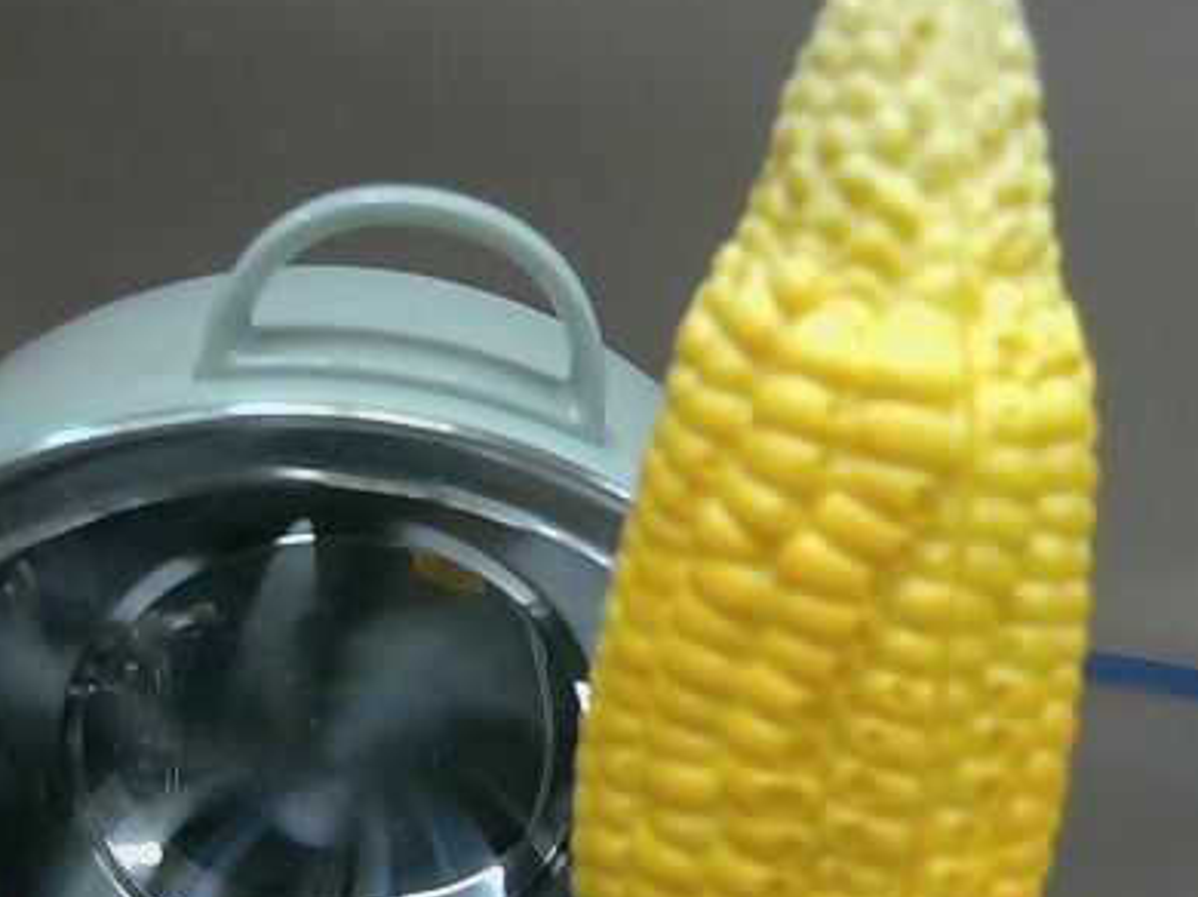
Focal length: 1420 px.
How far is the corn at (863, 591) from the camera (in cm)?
12.2
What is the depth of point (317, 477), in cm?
24.7
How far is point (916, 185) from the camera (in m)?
0.11
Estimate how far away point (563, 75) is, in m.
0.36
